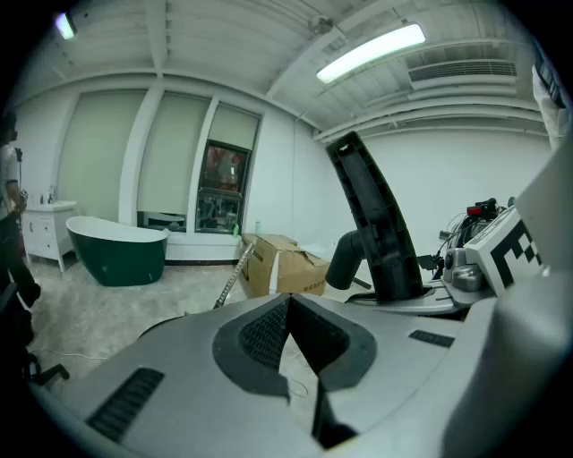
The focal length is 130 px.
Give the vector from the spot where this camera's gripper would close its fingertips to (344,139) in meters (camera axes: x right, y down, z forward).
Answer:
(0.061, -0.163, 0.036)

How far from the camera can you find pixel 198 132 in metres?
1.484

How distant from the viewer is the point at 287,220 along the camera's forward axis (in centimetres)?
240.6

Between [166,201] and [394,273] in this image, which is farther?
[166,201]

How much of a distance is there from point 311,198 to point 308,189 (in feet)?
0.605

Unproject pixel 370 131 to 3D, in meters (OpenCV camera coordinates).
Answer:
(1.401, -1.661, 1.836)

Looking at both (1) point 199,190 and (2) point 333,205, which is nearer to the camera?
(1) point 199,190

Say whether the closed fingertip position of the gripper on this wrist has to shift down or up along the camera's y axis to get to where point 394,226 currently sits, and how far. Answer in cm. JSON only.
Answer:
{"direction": "up", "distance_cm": 5.3}

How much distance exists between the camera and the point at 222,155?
1.881m

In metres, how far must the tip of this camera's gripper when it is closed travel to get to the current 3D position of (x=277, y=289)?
1.145

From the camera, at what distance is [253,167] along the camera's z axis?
76.29 inches

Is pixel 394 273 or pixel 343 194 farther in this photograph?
pixel 343 194

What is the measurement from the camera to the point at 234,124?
1.769 metres

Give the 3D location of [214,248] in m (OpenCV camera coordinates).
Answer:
(-1.107, 0.318, 1.844)

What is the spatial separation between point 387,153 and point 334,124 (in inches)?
47.80

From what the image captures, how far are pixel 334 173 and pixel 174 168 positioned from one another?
8.875 ft

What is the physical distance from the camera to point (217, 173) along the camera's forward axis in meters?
1.904

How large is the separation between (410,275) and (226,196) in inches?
91.74

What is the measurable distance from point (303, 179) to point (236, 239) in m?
1.600

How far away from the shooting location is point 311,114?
2036mm

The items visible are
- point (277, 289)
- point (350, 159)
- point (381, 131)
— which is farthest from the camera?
point (381, 131)

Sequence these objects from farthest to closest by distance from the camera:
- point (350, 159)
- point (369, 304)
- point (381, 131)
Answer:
point (381, 131)
point (350, 159)
point (369, 304)

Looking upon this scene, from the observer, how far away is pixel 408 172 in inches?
56.60

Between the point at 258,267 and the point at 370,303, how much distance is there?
4.177 feet

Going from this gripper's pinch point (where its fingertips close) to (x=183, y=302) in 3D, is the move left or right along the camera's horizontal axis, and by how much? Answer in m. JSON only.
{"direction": "left", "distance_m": 1.016}

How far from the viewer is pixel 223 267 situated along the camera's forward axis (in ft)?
6.213

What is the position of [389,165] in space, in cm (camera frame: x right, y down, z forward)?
(151.2, -93.9, 166.7)
